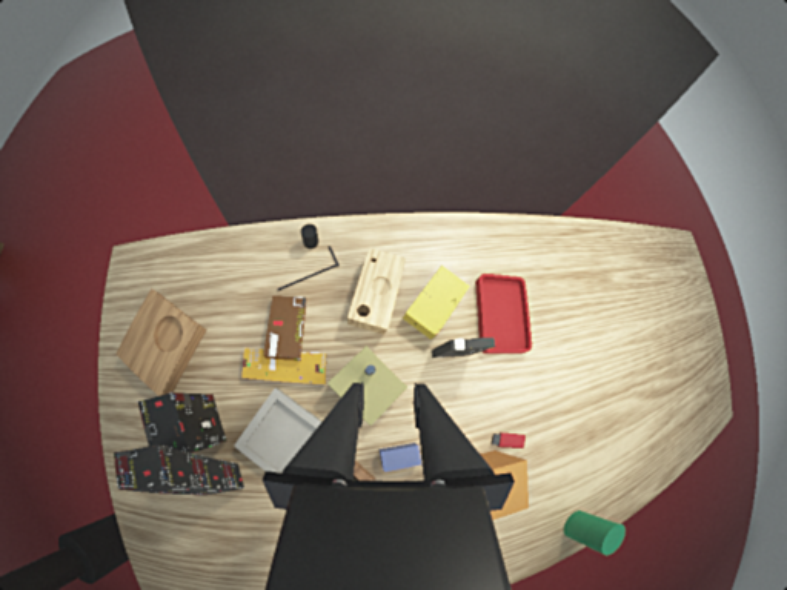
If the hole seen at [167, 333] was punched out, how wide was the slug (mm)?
43
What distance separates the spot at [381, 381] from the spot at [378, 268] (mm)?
125
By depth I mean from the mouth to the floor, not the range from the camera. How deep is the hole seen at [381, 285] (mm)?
4
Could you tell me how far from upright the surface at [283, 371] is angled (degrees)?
90
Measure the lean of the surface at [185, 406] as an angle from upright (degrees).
0
